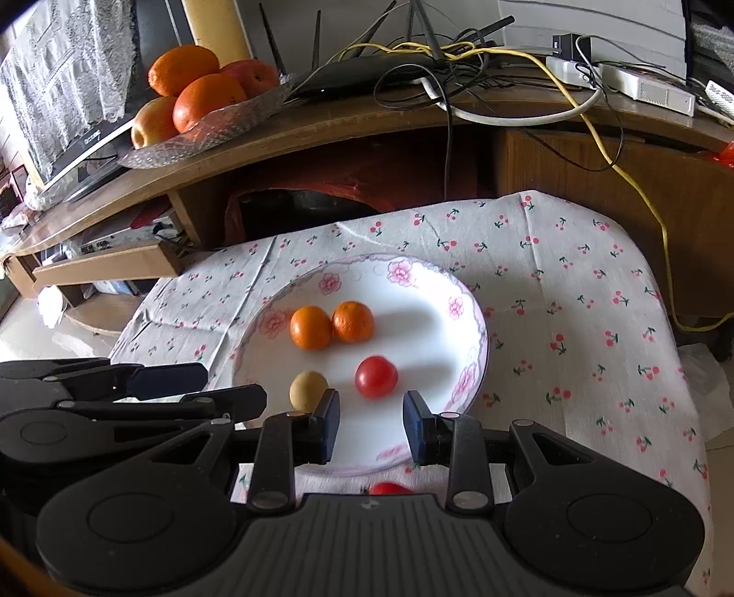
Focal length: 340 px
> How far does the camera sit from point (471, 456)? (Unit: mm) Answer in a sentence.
Point (471, 456) appears at a camera distance of 74mm.
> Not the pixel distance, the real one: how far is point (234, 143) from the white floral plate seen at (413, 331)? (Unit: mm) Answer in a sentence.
The estimated distance from the white floral plate seen at (413, 331) to point (234, 143) is 274mm.
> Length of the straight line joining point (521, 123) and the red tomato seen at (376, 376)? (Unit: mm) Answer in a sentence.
The straight-line distance between point (521, 123) and the red tomato seen at (376, 376) is 242mm.
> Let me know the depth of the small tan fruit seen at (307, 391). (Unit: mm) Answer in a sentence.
The distance from the camera to the small tan fruit seen at (307, 391) is 222mm.
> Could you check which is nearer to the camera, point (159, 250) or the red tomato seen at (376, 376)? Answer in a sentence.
Checking point (159, 250) against the red tomato seen at (376, 376), the one with less depth is the red tomato seen at (376, 376).
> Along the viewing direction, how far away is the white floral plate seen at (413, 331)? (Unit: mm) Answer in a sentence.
The camera sees the white floral plate seen at (413, 331) at a depth of 258mm.
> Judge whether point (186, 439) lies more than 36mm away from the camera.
Yes.
